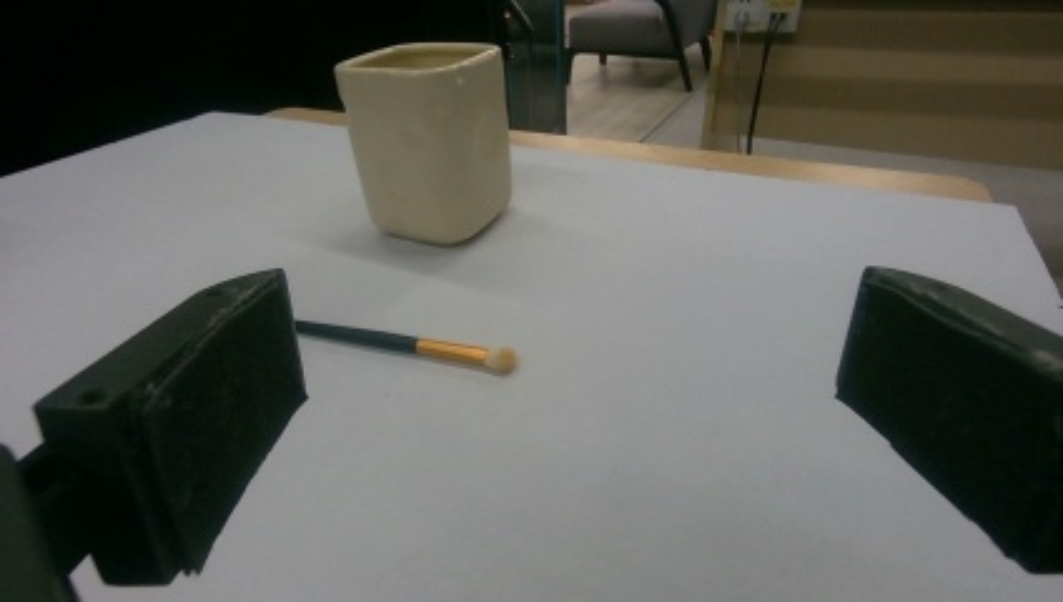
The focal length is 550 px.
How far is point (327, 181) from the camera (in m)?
0.464
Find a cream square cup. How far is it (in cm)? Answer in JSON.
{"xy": [427, 141], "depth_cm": 30.7}
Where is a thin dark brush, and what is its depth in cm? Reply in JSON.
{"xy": [404, 344], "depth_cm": 26.5}
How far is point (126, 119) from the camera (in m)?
1.178
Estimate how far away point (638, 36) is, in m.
3.182
